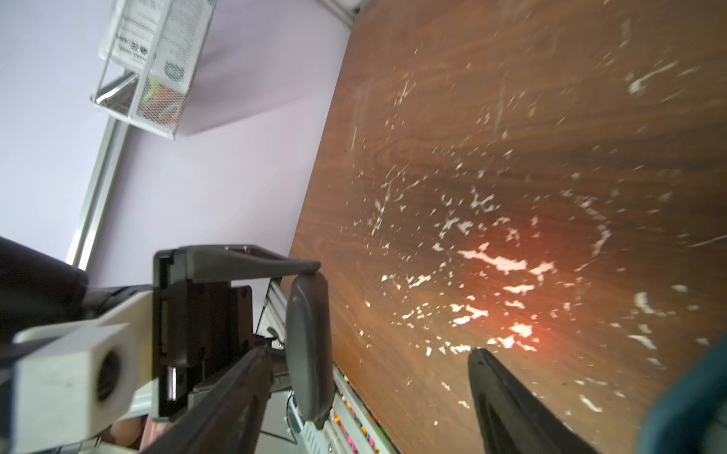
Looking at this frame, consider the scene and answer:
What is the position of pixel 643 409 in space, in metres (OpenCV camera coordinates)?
(0.170, 0.108, 0.156)

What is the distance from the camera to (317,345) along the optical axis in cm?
12.8

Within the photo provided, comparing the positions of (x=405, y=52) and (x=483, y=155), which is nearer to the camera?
(x=483, y=155)

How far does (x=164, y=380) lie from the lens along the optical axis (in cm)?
15.3

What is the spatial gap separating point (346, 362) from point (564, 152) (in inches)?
14.17

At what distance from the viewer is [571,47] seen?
0.232 meters

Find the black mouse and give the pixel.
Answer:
(309, 346)

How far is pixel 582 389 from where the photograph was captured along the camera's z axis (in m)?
0.178

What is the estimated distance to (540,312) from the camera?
8.14 inches

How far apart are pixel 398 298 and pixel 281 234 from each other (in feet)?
1.479

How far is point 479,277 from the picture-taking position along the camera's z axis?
252 mm

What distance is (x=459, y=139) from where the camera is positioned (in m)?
0.308

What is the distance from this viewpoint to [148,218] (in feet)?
1.760

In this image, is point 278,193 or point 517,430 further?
point 278,193

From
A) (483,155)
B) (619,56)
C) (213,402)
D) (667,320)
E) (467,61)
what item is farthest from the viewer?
(467,61)

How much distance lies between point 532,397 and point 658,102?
0.231 meters

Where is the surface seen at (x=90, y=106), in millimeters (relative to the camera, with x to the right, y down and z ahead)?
(-507, -196, 469)

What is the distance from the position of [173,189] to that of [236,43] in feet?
1.099
